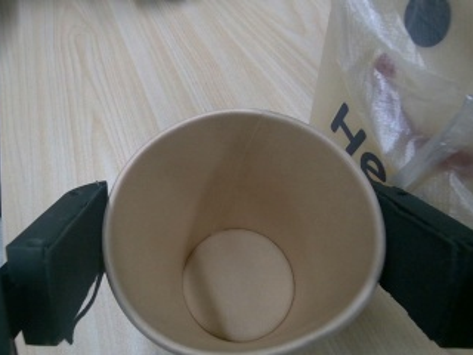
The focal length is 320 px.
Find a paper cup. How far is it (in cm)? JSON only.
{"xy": [244, 232], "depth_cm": 16.6}
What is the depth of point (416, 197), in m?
0.08
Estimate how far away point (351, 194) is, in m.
0.09
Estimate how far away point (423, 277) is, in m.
0.07
